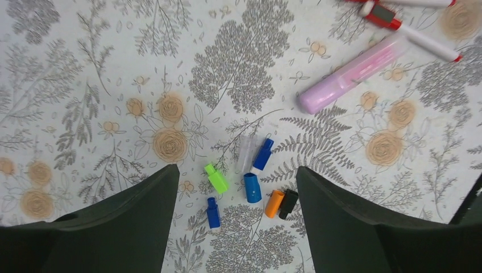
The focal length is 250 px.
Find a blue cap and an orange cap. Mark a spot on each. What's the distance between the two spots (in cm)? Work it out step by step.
Blue cap: pixel (252, 185), depth ≈ 26.6 cm
Orange cap: pixel (277, 196), depth ≈ 27.3 cm
Offset across the image ≈ 3.1 cm
Depth offset = 27.3 − 26.6 = 0.7 cm
Total distance = √(offset across the image² + depth offset²) = √(3.1² + 0.7²) = 3.2 cm
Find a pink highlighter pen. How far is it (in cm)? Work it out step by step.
Position in the image: (390, 48)
Edge pixels: (303, 107), (405, 38)
Apparent size = √((405 − 303)² + (107 − 38)²) = 123 px
Actual size ≈ 11.9 cm
Depth = focal length × actual size / apparent size = 250 × 11.9 / 123 = 24.2 cm
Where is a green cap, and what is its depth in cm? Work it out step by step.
Position in the image: (216, 178)
Edge pixels: (207, 164), (225, 191)
Apparent size = √((225 − 207)² + (191 − 164)²) = 32 px
Actual size ≈ 3.5 cm
Depth = focal length × actual size / apparent size = 250 × 3.5 / 32 = 27.3 cm
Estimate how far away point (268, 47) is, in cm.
25.1
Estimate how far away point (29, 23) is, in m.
0.251
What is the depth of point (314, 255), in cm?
11.4
